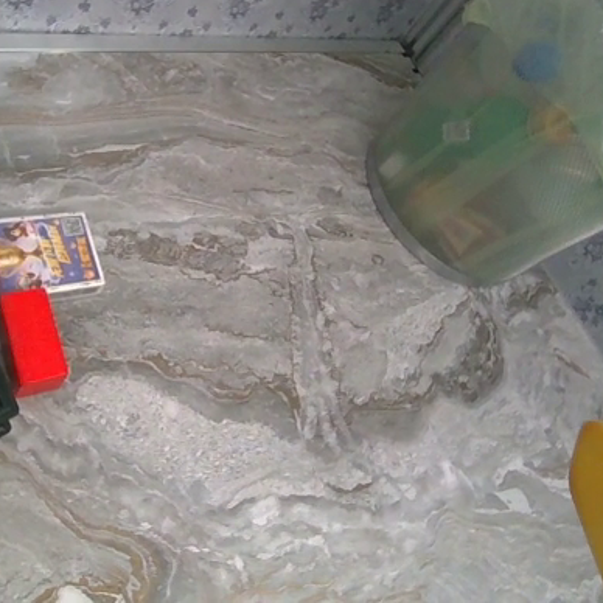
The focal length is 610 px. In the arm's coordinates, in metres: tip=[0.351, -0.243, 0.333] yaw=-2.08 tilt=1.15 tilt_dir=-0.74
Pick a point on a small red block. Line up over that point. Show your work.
Small red block: pixel (33, 339)
Where the gripper would land: below the picture
Gap right in the picture: about -0.021 m
Gap up in the picture: about 0.142 m
Picture right, in the arm's axes = (cos(yaw), sin(yaw)) = (cos(-2.08), sin(-2.08)) = (-0.487, -0.873)
Picture up, in the arm's axes = (-sin(yaw), cos(yaw)) = (0.873, -0.487)
Move = gap right * picture right + gap up * picture up = -0.021 * (-0.487, -0.873) + 0.142 * (0.873, -0.487) = (0.134, -0.051) m
Goal = tip + move = (0.351, -0.243) + (0.134, -0.051) = (0.485, -0.294) m
Distance to move = sqrt(0.134^2 + (-0.051)^2) = 0.143 m
Lined up before moving (within 0.02 m)? 0.143 >= 0.02, so no
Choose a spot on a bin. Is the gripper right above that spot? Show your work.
Bin: pixel (527, 137)
Where the gripper would land: below the picture
Gap right in the picture: about 0.280 m
Gap up in the picture: about 0.304 m
Picture right, in the arm's axes = (cos(yaw), sin(yaw)) = (cos(-2.08), sin(-2.08)) = (-0.487, -0.873)
Picture up, in the arm's axes = (-sin(yaw), cos(yaw)) = (0.873, -0.487)
Move = gap right * picture right + gap up * picture up = 0.280 * (-0.487, -0.873) + 0.304 * (0.873, -0.487) = (0.129, -0.392) m
Goal = tip + move = (0.351, -0.243) + (0.129, -0.392) = (0.480, -0.635) m
Distance to move = sqrt(0.129^2 + (-0.392)^2) = 0.413 m
Lined up (within 0.02 m)? 0.413 >= 0.02, so no
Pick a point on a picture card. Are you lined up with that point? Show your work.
Picture card: pixel (30, 254)
Where the gripper would land: below the picture
Gap right in the picture: about -0.035 m
Gap up in the picture: about 0.206 m
Picture right, in the arm's axes = (cos(yaw), sin(yaw)) = (cos(-2.08), sin(-2.08)) = (-0.487, -0.873)
Picture up, in the arm's axes = (-sin(yaw), cos(yaw)) = (0.873, -0.487)
Move = gap right * picture right + gap up * picture up = -0.035 * (-0.487, -0.873) + 0.206 * (0.873, -0.487) = (0.197, -0.070) m
Goal = tip + move = (0.351, -0.243) + (0.197, -0.070) = (0.548, -0.313) m
Distance to move = sqrt(0.197^2 + (-0.070)^2) = 0.209 m
Lined up (within 0.02 m)? 0.209 >= 0.02, so no
